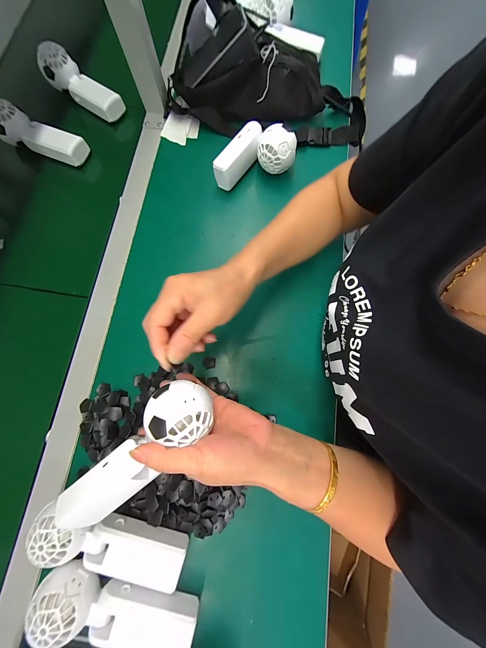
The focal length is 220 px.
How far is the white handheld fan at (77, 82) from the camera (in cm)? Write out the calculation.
Endpoints: (37, 47), (121, 117)
Actual size ≈ 20.8 cm
Apparent size = √((121 - 37)² + (117 - 47)²) = 109 px
Distance from the camera = focal length · actual size / apparent size = 220 · 20.8 / 109 = 42.0 cm
